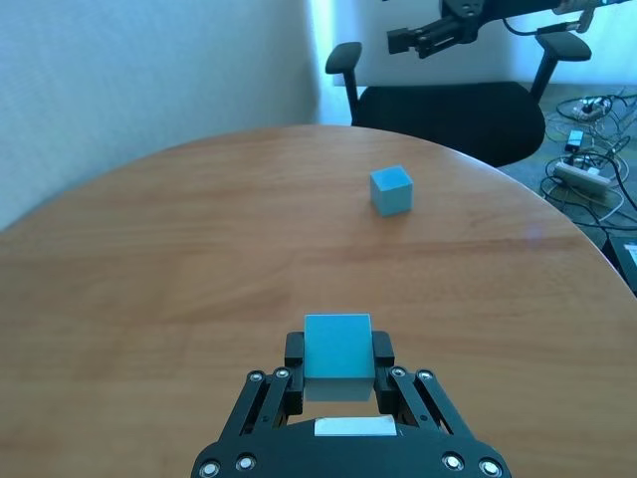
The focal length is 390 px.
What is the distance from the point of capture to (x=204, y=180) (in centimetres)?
44.2

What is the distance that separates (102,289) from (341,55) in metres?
1.03

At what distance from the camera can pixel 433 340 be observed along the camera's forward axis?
0.26 m

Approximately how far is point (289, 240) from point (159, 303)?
0.395ft

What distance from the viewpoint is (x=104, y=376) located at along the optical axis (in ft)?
0.90

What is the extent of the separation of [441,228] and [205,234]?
217 millimetres

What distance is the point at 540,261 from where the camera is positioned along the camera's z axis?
0.975ft

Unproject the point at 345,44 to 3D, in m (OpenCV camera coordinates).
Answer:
(0.098, -0.612, 1.197)

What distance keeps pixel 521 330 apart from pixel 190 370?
225 millimetres

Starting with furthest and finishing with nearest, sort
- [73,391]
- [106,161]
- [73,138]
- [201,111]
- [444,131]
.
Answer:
[444,131]
[201,111]
[106,161]
[73,138]
[73,391]

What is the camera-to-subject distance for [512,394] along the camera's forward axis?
0.23 m

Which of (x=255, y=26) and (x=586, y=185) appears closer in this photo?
(x=255, y=26)

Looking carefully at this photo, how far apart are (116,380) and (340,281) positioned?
0.577ft

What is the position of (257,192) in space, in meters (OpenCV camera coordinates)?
(-0.060, -0.053, 0.412)

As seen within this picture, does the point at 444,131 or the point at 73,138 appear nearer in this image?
the point at 73,138

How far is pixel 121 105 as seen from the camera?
554 mm

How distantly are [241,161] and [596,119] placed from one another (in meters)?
1.93

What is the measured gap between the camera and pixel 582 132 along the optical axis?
166.4cm

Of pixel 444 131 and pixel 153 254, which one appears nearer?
pixel 153 254

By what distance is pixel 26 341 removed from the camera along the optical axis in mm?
305

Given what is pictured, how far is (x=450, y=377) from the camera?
241 millimetres

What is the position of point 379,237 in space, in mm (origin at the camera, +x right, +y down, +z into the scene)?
(57, -5, 339)

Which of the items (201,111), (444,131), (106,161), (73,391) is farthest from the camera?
(444,131)
